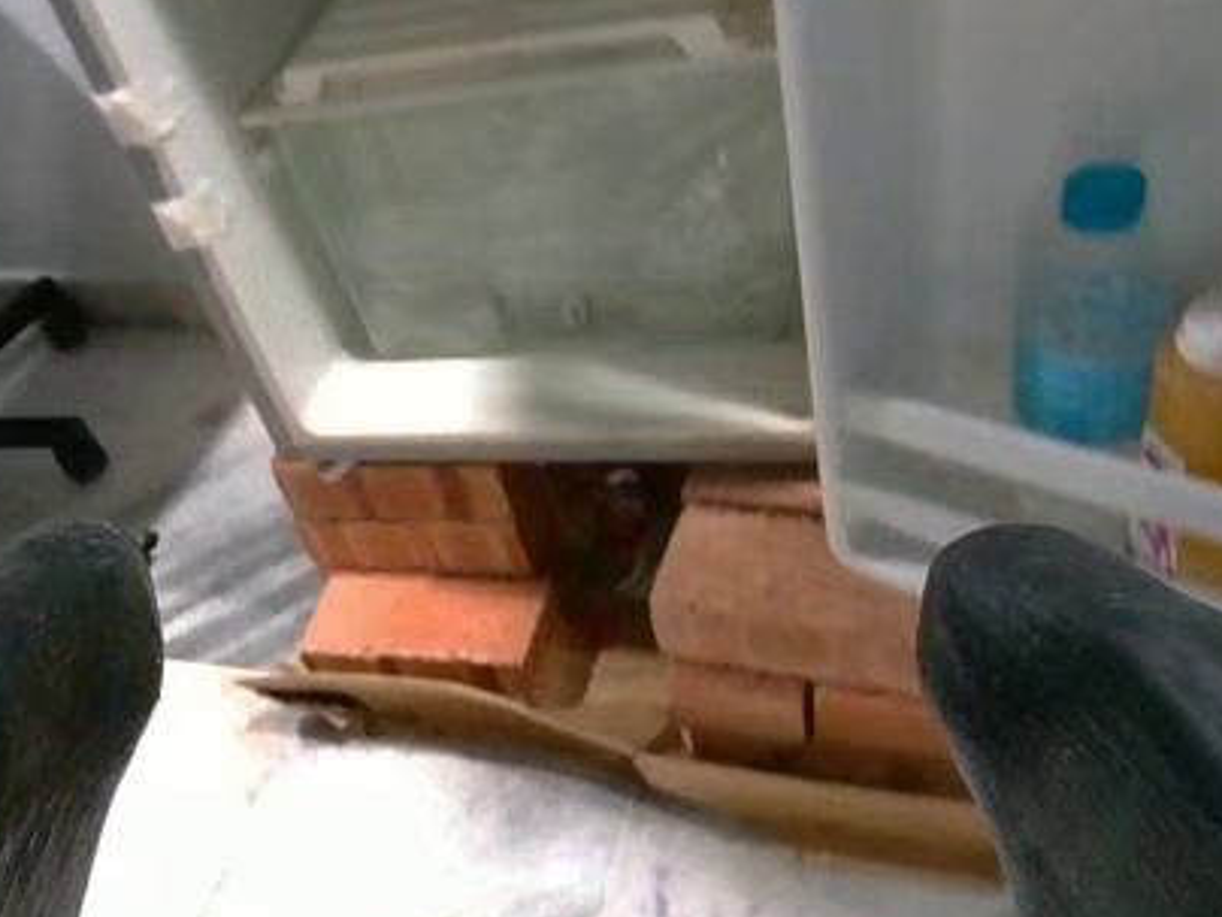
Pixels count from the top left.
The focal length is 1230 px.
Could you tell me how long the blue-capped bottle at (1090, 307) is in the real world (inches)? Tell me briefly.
At full length, the blue-capped bottle at (1090, 307) measures close to 4.8 inches.
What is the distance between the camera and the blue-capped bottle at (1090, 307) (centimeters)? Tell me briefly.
The camera sees the blue-capped bottle at (1090, 307) at a depth of 51.1 centimeters.
